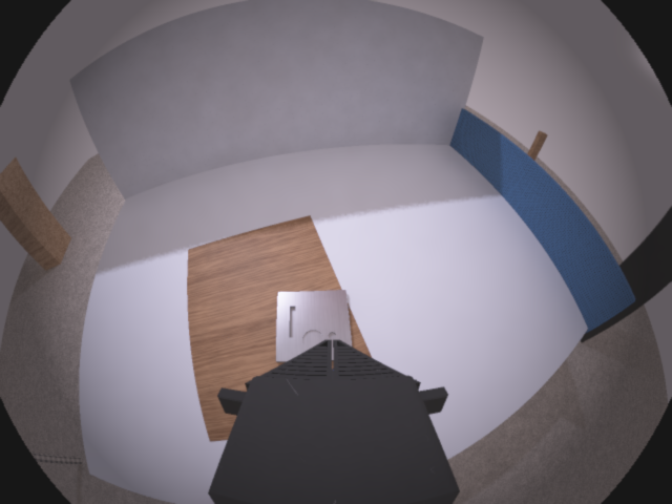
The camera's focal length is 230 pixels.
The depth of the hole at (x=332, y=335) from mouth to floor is 0.006 meters.
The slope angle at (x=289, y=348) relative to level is 0°.
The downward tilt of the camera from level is 54°.
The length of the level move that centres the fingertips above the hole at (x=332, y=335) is 0.080 meters.
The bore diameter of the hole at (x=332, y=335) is 0.014 meters.
